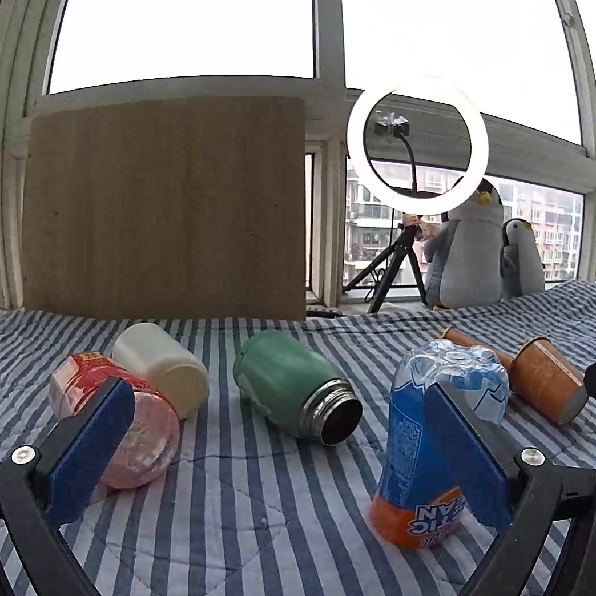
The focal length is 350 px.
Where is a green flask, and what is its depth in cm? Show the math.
Location: (294, 387)
Opposite edges: (273, 422), (321, 355)
Span in the image = √((321 − 273)² + (422 − 355)²) = 82 px
True span ≈ 7.0 cm
Depth = focal length × true span ÷ span in the image = 350 × 7.0 ÷ 82 = 29.9 cm
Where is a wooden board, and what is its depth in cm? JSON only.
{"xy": [161, 209], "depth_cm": 57.0}
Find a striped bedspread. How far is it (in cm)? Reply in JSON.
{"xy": [253, 524], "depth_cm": 18.7}
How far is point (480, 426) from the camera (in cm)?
7.8
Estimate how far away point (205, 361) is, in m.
0.423
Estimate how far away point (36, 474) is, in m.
0.056
